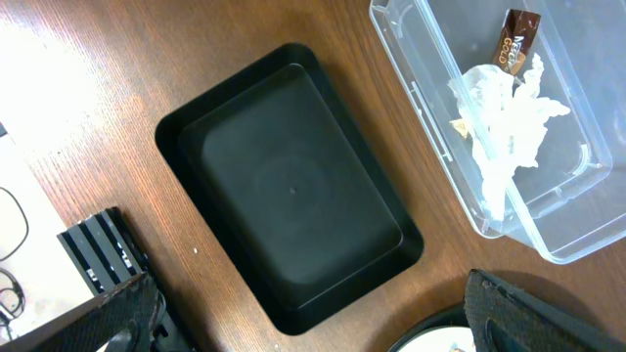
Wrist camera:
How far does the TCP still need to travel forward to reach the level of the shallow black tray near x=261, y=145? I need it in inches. 10.6
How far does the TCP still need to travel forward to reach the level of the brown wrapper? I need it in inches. 12.7
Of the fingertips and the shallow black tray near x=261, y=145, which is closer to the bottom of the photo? the fingertips
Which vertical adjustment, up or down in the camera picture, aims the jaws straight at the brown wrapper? up
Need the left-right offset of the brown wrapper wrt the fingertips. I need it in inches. 9.2 right
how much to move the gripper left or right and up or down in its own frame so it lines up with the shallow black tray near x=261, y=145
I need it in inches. 2.3 left and 2.2 down
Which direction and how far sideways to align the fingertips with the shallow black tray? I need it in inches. 2.3 left
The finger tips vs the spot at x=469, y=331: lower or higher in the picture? higher
